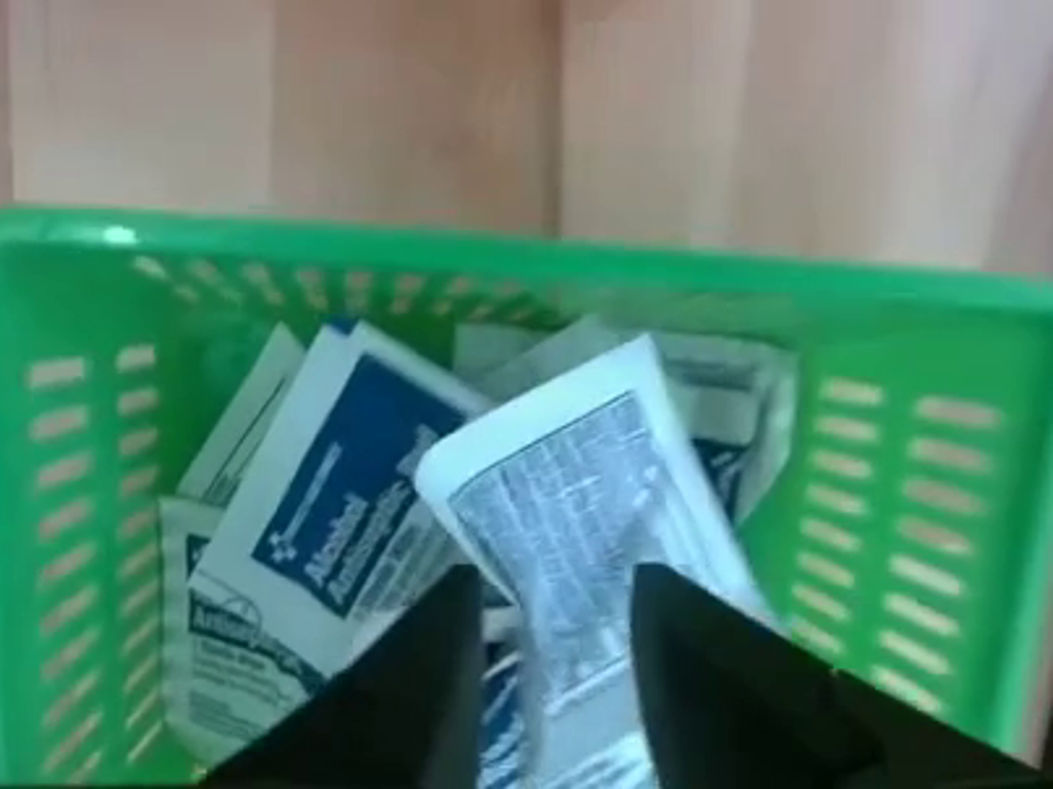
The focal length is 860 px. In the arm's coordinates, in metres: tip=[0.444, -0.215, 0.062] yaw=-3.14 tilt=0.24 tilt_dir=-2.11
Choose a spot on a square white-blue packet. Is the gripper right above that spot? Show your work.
Square white-blue packet: pixel (583, 560)
Where the gripper would land: (563, 595)
Error right in the image ≈ 0.003 m
Error up in the image ≈ 0.004 m
Image right, in the arm's axes = (cos(yaw), sin(yaw)) = (cos(-3.14), sin(-3.14)) = (-1.000, -0.002)
Image up, in the arm's axes = (-sin(yaw), cos(yaw)) = (0.002, -1.000)
Move = error right × image right + error up × image up = 0.003 × (-1.000, -0.002) + 0.004 × (0.002, -1.000) = (-0.003, -0.004) m
Goal = tip + move = (0.444, -0.215) + (-0.003, -0.004) = (0.441, -0.219) m
Length of the move = √((-0.003)² + (-0.004)²) = 0.005 m
Lined up (within 0.02 m)? 0.005 < 0.02, so yes
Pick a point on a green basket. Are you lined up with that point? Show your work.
Green basket: pixel (16, 497)
Where the gripper would land: (563, 595)
Error right in the image ≈ -0.071 m
Error up in the image ≈ 0.014 m
Image right, in the arm's axes = (cos(yaw), sin(yaw)) = (cos(-3.14), sin(-3.14)) = (-1.000, -0.002)
Image up, in the arm's axes = (-sin(yaw), cos(yaw)) = (0.002, -1.000)
Move = error right × image right + error up × image up = -0.071 × (-1.000, -0.002) + 0.014 × (0.002, -1.000) = (0.071, -0.014) m
Goal = tip + move = (0.444, -0.215) + (0.071, -0.014) = (0.515, -0.229) m
Length of the move = √(0.071² + (-0.014)²) = 0.072 m
Lined up (within 0.02 m)? 0.072 ≥ 0.02, so no
